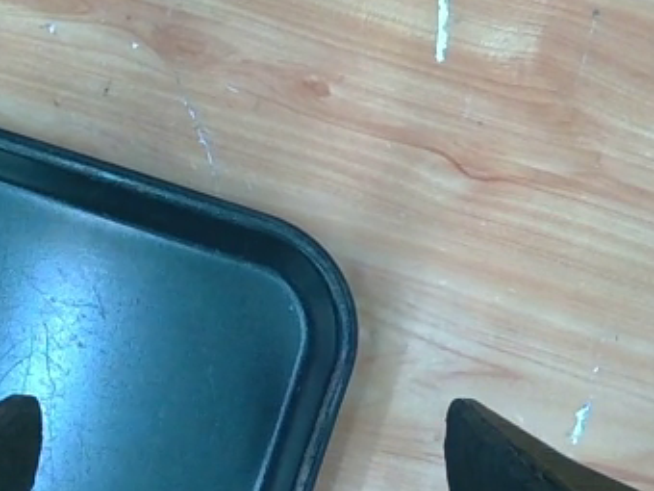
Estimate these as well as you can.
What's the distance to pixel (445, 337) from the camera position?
The camera depth at pixel (445, 337) is 25 cm.

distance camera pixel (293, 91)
The distance from the camera to pixel (293, 91) comes out to 26 cm.

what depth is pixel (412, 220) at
The depth of pixel (412, 220) is 26 cm.

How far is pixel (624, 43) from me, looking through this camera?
The camera depth at pixel (624, 43) is 26 cm.

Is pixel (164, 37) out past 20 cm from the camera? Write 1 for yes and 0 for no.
1

